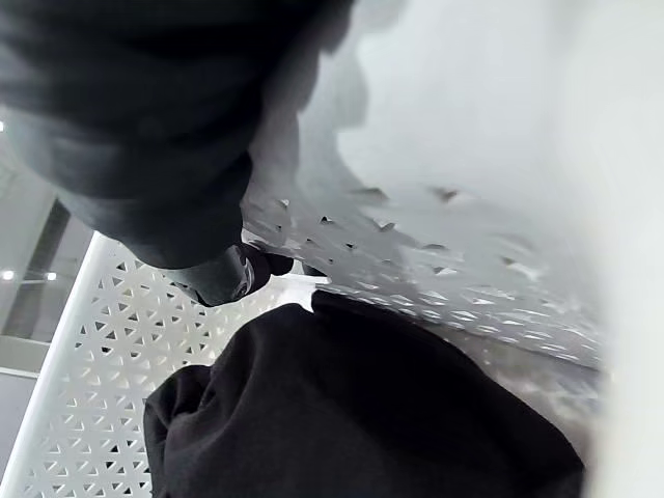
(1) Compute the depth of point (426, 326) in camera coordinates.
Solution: Somewhere near 17.5 centimetres.
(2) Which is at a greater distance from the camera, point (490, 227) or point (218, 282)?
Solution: Point (218, 282) sits farther back.
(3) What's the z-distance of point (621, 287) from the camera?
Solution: I'd say 6.6 centimetres.
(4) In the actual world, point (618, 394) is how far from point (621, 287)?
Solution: 10.3 centimetres or so.
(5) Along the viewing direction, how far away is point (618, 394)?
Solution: The camera is 13.1 centimetres from point (618, 394).
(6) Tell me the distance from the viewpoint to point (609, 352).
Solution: 10.7 centimetres.
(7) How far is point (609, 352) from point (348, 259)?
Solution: Roughly 9.6 centimetres in a straight line.
